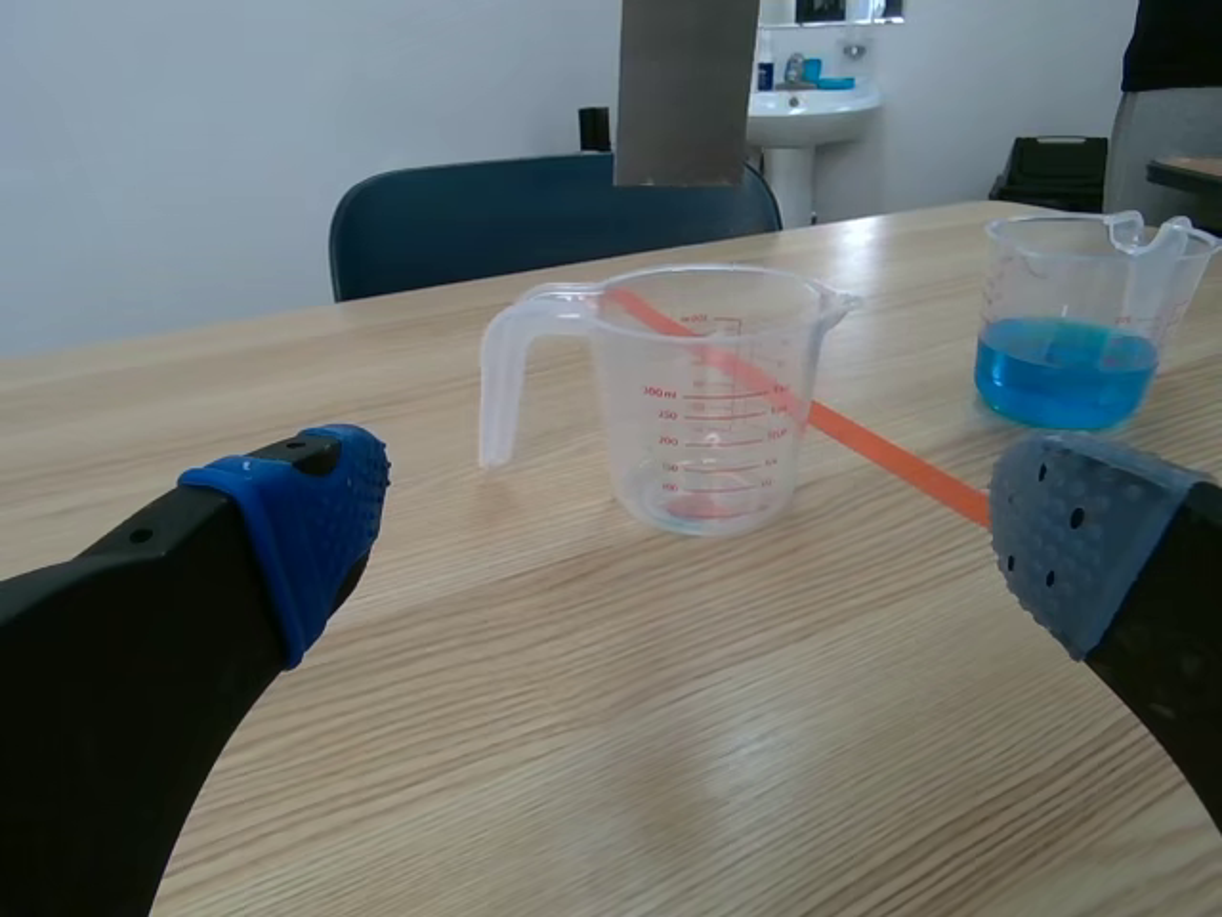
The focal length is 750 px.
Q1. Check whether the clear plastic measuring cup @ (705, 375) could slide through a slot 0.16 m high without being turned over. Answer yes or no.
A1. Yes

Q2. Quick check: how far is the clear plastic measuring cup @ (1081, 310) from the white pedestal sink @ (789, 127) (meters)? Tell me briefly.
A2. My estimate is 2.216 m.

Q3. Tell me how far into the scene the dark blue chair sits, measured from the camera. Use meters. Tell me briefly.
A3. Its depth is about 0.678 m.

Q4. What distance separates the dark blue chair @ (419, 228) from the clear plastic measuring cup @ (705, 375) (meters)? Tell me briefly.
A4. Straight line: 0.516 m.

